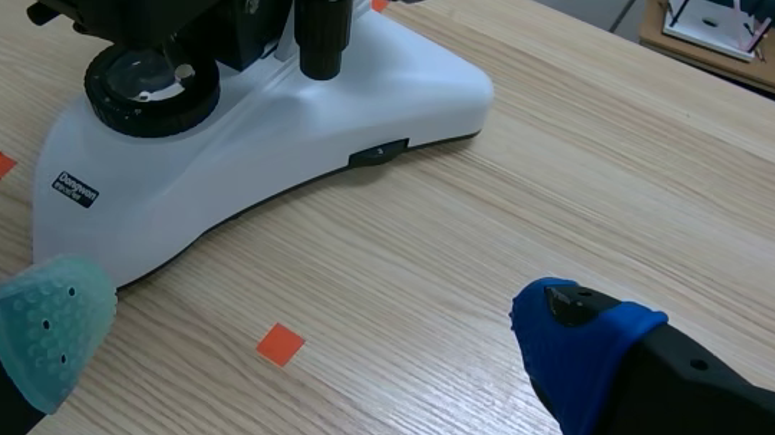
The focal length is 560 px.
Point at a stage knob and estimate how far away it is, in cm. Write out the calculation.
Position in the image: (325, 22)
Edges: (294, 9), (351, 13)
Size in the image = √((351 - 294)² + (13 - 9)²) = 57 px
Real size ≈ 2.6 cm
Depth = focal length × real size / size in the image = 560 × 2.6 / 57 = 25.5 cm
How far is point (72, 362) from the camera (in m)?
0.105
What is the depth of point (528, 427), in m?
0.290
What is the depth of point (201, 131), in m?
0.280
